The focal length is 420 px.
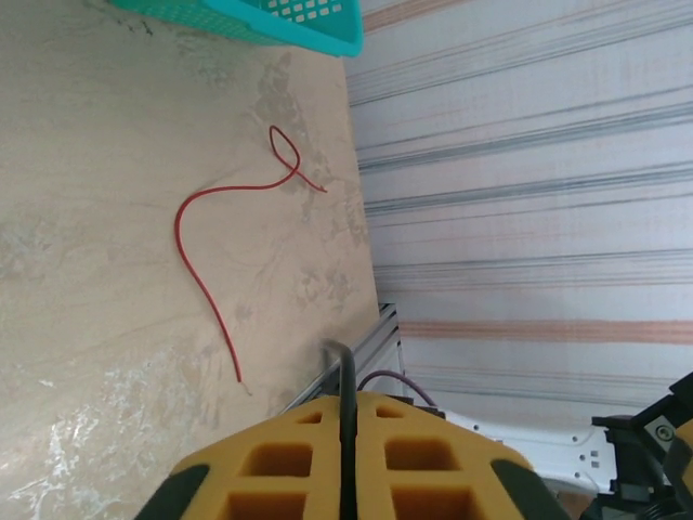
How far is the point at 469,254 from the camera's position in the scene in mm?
696

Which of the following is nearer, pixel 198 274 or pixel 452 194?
pixel 198 274

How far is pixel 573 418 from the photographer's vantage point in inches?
26.99

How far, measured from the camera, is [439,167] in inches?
26.93

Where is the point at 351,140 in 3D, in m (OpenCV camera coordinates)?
(0.014, -0.180, 0.650)

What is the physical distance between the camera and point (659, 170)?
22.10 inches

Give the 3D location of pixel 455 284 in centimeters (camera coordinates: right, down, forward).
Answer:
(19.2, 4.6, 71.8)

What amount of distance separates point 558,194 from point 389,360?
0.380 m

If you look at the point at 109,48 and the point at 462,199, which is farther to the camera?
the point at 462,199

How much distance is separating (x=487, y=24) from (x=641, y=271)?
41.9cm

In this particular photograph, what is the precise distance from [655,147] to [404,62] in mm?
376

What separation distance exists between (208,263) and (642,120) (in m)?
0.582

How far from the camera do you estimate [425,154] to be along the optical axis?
0.688 metres

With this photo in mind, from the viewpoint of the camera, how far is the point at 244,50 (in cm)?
43.4

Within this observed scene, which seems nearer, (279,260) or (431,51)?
(279,260)

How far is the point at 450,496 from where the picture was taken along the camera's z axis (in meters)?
0.058

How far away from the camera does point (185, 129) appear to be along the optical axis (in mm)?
359
